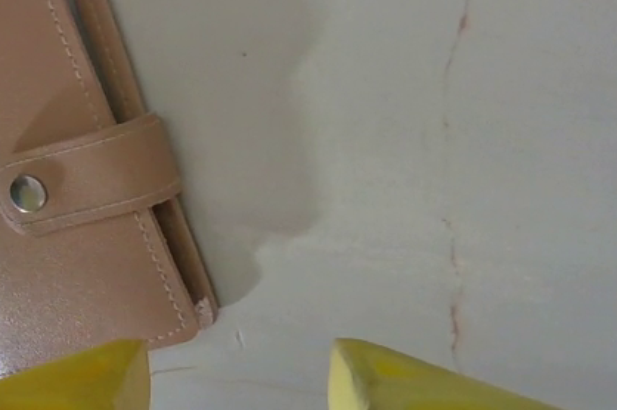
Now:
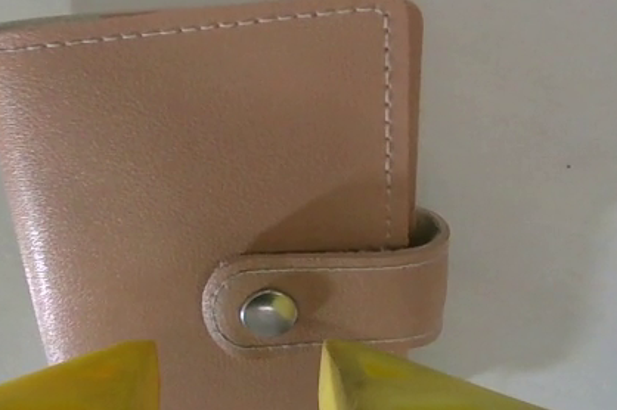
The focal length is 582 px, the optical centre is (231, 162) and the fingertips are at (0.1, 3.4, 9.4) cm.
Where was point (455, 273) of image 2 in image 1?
[192, 158]
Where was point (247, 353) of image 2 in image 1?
[29, 230]
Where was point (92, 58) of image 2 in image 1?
out of view
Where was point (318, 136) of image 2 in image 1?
[29, 66]
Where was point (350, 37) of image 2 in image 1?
out of view
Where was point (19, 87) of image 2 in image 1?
out of view
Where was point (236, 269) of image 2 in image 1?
out of view
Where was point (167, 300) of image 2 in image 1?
out of view
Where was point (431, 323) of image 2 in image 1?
[153, 185]
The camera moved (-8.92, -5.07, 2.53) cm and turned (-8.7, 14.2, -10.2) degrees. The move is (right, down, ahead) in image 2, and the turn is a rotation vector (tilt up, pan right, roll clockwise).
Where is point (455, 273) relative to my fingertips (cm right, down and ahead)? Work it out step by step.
Match in image 1: (192, 158)
Lens distortion: small
Corrected for the turn = (192, 158) rotated by (8.7, -14.2, 10.2) degrees = (50, 46)
Parallax in x = 50 − 455 = -405 px
Pixels from centre = 50 − 231 = -181 px
Depth = (focal length × move right − pixels from centre × move ahead) / parallax = (582 × (-8.92) − (-181) × 2.53) / (-405) = (-5191.44 − (-457.93)) / (-405) = -4733.51 / (-405) = 11.7 cm
Right of the camera = (x − centre x) × depth / focal length = (455 − 231) × 11.7 / 582 = 4.5 cm
Down from the camera = (y − centre y) × depth / focal length = (273 − 162) × 11.7 / 582 = 2.2 cm
Offset = (right, down, depth) − fingertips = (4.5, 2.2, 11.7) − (0.1, 3.4, 9.4) = (4.4, -1.2, 2.3) cm
If I closed now, would that point be between the fingertips? no
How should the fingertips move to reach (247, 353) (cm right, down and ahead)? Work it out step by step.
Match in image 1: (29, 230)
Lens distortion: small
Corrected for the turn = (29, 230) rotated by (8.7, -14.2, 10.2) degrees = (-153, 89)
Parallax in x = -153 − 247 = -400 px
Pixels from centre = -153 − 231 = -384 px
Depth = (focal length × move right − pixels from centre × move ahead) / parallax = (582 × (-8.92) − (-384) × 2.53) / (-400) = (-5191.44 − (-971.52)) / (-400) = -4219.92 / (-400) = 10.5 cm
Right of the camera = (x − centre x) × depth / focal length = (247 − 231) × 10.5 / 582 = 0.3 cm
Down from the camera = (y − centre y) × depth / focal length = (353 − 162) × 10.5 / 582 = 3.4 cm
Offset = (right, down, depth) − fingertips = (0.3, 3.4, 10.5) − (0.1, 3.4, 9.4) = (0.2, 0.0, 1.1) cm
If I closed now, would that point be between the fingertips? maybe
